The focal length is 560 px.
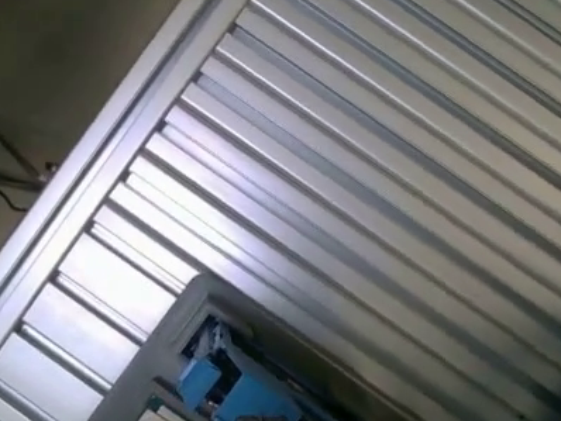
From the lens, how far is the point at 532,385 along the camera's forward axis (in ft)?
1.211

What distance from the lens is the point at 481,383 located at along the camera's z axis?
1.201 feet

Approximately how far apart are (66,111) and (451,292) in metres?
1.018

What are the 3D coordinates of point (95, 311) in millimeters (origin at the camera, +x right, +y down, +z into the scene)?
(-119, 65, 344)

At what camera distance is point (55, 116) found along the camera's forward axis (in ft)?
3.815

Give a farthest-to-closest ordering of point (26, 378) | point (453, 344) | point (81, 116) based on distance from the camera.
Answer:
1. point (81, 116)
2. point (453, 344)
3. point (26, 378)

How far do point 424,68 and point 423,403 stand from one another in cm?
21.7

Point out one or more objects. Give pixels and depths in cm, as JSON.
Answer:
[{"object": "disk", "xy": [196, 380], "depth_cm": 19.1}]

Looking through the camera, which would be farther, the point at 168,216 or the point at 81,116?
the point at 81,116

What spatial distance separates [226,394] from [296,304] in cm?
16.4

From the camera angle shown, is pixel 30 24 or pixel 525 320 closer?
pixel 525 320

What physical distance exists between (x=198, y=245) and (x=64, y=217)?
8.9 centimetres

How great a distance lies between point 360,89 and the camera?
14.64 inches

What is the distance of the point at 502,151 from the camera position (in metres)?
0.378

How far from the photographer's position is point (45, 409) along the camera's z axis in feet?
1.102

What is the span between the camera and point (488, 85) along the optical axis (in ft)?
1.247

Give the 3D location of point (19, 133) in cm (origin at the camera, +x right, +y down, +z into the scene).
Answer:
(-56.9, -17.0, 115.4)

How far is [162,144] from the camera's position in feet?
1.170
